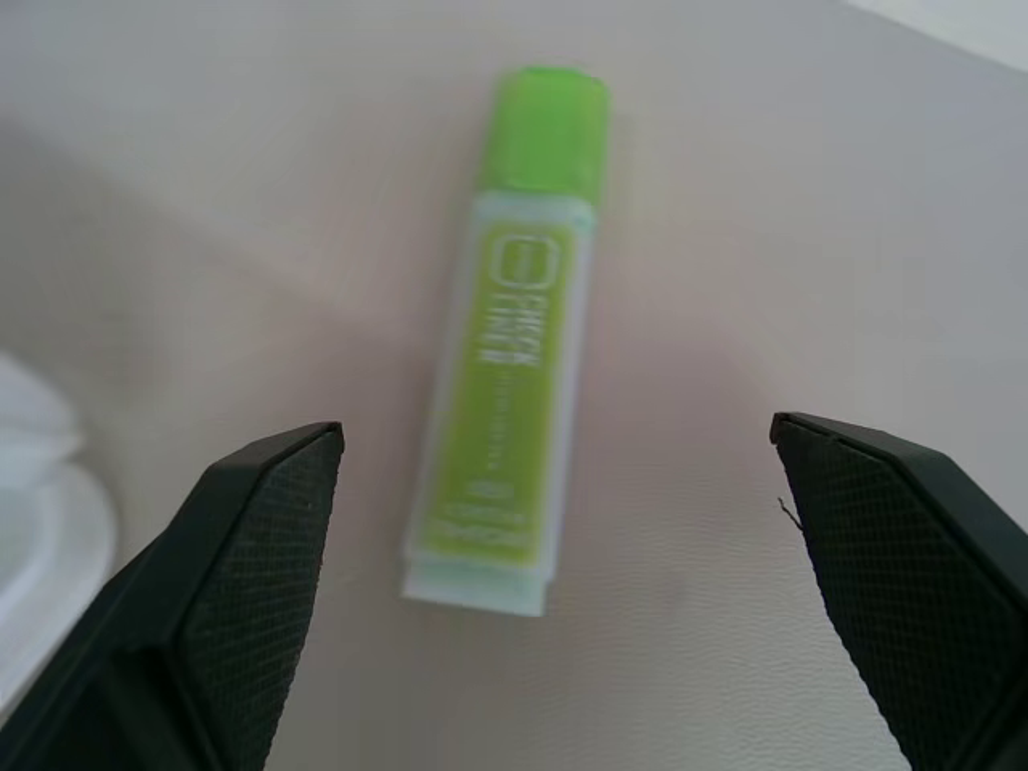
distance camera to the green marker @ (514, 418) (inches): 4.5
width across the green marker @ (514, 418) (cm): 2.4
